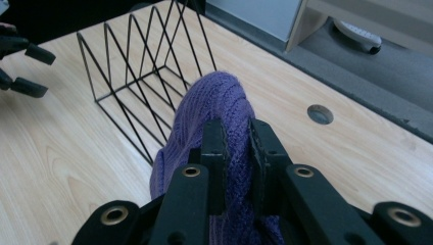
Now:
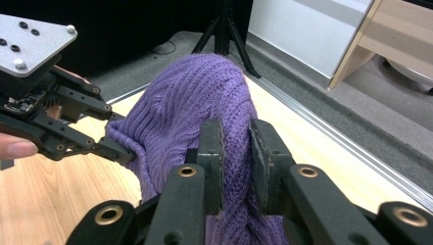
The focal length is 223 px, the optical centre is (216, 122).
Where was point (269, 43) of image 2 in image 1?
[228, 13]
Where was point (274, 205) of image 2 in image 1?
on the gripper
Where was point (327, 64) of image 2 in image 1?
[281, 29]
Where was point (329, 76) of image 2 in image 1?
[284, 39]
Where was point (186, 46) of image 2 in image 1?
hidden
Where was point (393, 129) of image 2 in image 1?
[341, 82]
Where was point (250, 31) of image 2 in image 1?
[209, 2]
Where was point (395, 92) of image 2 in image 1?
[343, 52]
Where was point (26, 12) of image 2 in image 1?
out of view
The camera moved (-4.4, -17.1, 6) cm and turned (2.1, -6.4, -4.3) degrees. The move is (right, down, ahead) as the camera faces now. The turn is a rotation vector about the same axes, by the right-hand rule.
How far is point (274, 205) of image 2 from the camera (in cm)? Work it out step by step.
Match in image 1: it moves with the camera, so can't triangulate
Depth by eye ≈ 7.8 cm
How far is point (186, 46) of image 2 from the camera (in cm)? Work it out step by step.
Match in image 1: hidden, so can't triangulate
Depth by eye ≈ 170.8 cm
